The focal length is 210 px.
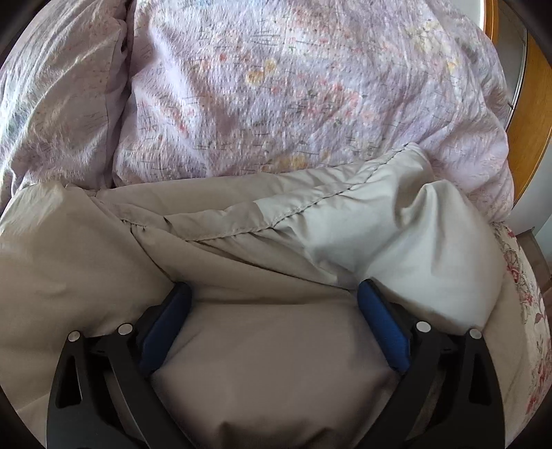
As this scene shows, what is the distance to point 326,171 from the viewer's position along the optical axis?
136 mm

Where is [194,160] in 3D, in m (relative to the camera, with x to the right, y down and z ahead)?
(-0.055, -0.044, 0.132)

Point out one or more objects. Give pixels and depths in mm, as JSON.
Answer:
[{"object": "beige padded garment", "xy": [242, 242], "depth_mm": 111}]

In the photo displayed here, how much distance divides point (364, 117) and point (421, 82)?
0.058m

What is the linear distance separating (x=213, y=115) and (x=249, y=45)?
0.053m

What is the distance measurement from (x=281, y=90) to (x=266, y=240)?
0.090 m

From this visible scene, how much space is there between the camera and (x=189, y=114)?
117mm

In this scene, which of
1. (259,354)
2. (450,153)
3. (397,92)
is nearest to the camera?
(259,354)

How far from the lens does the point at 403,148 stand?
0.415 feet

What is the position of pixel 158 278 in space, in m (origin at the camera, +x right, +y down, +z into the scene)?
(-0.061, 0.028, 0.098)

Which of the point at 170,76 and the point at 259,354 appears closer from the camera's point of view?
the point at 259,354

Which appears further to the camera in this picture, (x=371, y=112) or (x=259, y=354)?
(x=371, y=112)

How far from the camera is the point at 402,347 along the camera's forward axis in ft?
0.200

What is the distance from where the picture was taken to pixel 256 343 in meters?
0.084

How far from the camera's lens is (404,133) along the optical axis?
4.83 inches

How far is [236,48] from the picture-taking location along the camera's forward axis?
0.098 metres

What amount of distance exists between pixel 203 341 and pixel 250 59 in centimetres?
15.6

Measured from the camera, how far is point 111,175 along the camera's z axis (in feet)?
0.458
